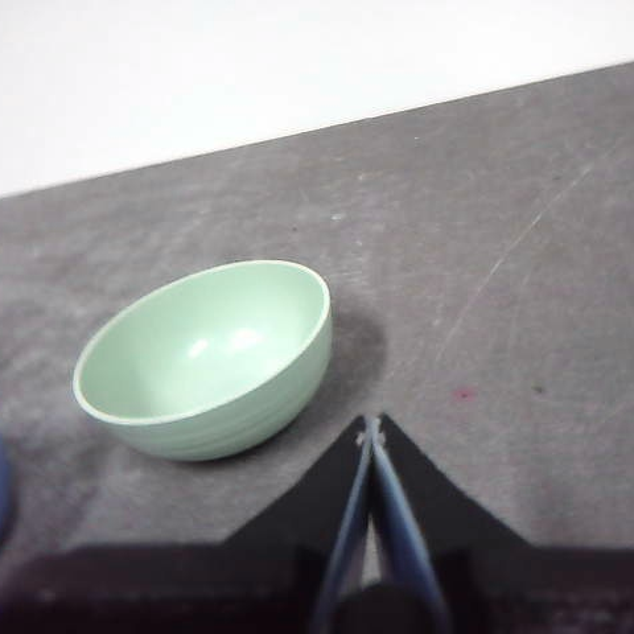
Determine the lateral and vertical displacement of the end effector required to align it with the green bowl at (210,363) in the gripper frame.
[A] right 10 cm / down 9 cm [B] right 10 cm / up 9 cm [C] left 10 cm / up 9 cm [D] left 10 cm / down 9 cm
D
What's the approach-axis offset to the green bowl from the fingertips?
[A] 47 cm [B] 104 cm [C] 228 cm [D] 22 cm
D
